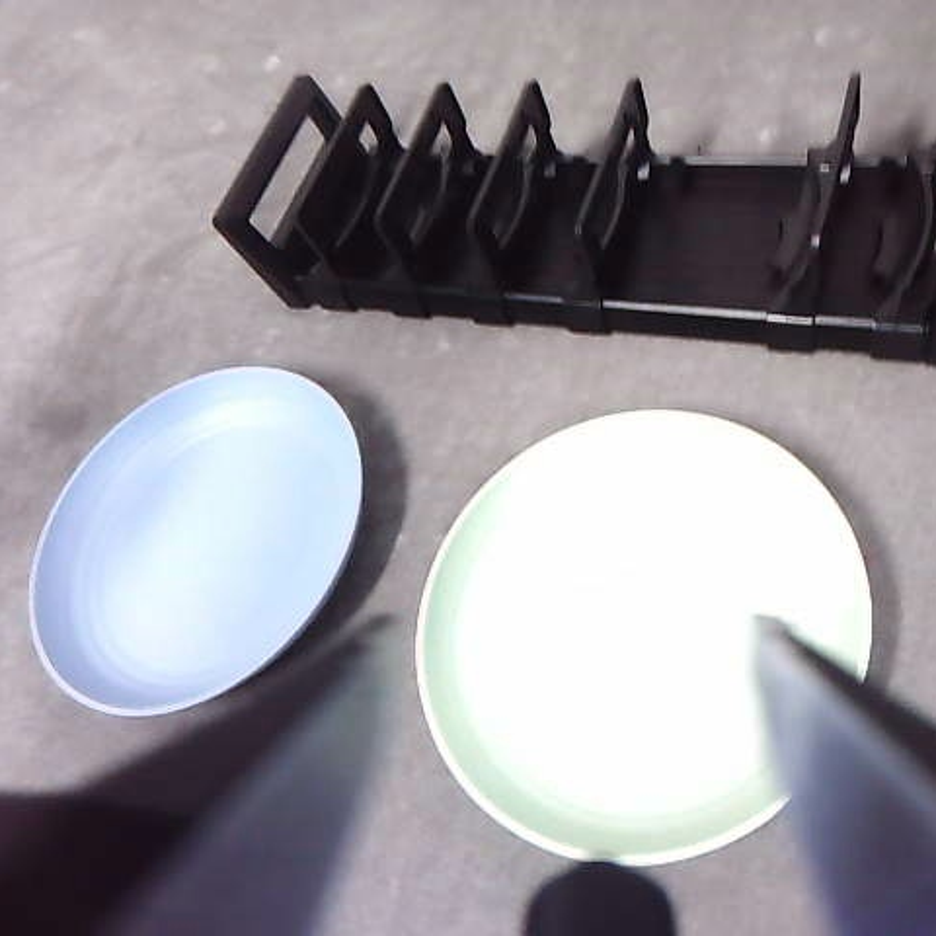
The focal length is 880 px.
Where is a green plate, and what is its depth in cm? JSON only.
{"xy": [646, 628], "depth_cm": 40.1}
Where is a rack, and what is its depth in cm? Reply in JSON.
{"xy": [623, 223], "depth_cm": 49.3}
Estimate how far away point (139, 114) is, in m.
0.706
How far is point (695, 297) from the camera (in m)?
0.469
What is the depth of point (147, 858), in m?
0.065
